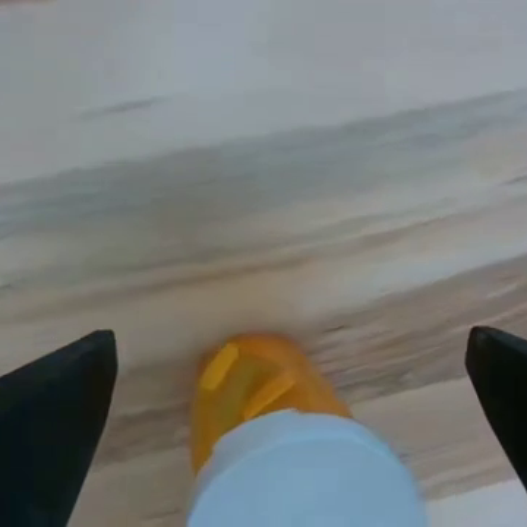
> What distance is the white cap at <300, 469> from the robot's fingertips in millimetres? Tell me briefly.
Around 37 millimeters, I'd say.
